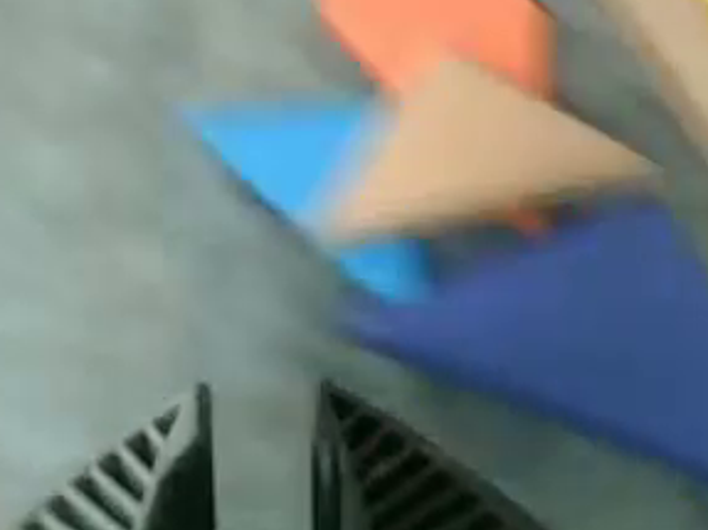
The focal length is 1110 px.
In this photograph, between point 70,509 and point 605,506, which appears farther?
point 605,506

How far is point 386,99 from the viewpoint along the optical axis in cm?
16.7

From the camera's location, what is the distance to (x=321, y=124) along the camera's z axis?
0.540ft

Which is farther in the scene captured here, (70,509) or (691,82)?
(691,82)

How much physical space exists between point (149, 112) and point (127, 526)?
0.085m

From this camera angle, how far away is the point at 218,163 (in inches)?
6.63

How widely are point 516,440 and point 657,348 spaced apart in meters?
0.023

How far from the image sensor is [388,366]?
0.527ft

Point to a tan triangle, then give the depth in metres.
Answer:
(482,151), 0.158 metres

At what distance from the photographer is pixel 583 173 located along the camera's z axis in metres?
0.155

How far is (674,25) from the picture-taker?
16.2 cm

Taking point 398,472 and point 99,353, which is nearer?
point 398,472

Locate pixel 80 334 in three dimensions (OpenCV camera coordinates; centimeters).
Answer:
(-4.1, 1.0, 16.4)

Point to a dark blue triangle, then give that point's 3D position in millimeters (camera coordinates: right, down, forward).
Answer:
(617, 343), at (35, 10, 149)

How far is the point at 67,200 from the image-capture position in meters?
0.169

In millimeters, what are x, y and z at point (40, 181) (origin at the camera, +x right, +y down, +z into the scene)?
(-48, -13, 170)

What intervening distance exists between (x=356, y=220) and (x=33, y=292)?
0.051m

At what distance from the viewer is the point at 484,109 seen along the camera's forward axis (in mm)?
159

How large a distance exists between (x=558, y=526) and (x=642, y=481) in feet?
0.041
